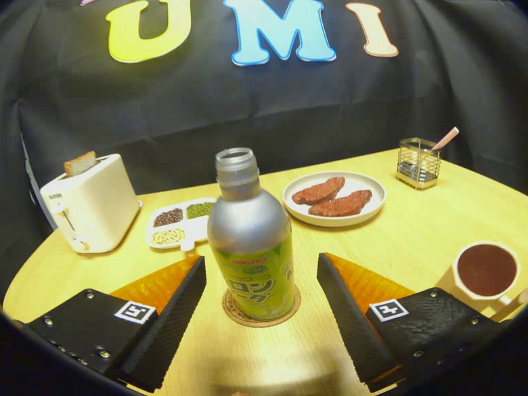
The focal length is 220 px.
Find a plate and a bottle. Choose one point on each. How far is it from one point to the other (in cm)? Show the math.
Plate: at (357, 182), depth ≈ 46.6 cm
Bottle: at (248, 219), depth ≈ 13.2 cm
Gap across the image ≈ 22.1 cm
Depth gap = 46.6 - 13.2 = 33.4 cm
Distance = √(gap across the image² + depth gap²) = √(22.1² + 33.4²) = 40.0 cm
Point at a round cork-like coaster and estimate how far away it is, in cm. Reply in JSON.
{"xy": [231, 307], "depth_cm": 20.2}
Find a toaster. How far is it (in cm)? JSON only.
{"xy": [89, 199], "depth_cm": 27.9}
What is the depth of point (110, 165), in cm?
36.4
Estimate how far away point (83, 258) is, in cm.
28.5
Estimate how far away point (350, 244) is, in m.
0.293
